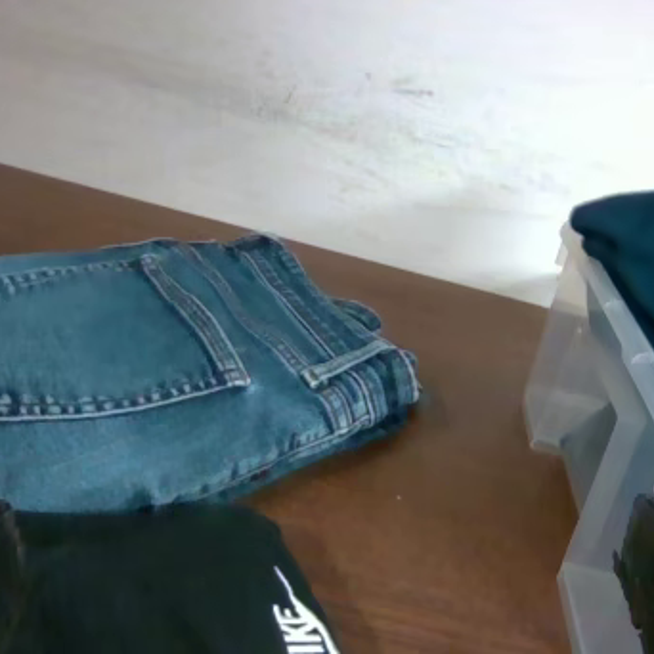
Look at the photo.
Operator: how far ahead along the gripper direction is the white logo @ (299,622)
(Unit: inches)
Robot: Looks like 3.3 inches.
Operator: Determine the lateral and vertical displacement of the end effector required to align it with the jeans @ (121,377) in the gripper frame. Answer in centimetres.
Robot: Move 10.4 centimetres to the left and 9.4 centimetres down.
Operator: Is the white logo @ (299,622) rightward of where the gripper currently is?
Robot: No.
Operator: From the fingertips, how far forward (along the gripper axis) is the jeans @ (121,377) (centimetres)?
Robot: 19.3 centimetres ahead.
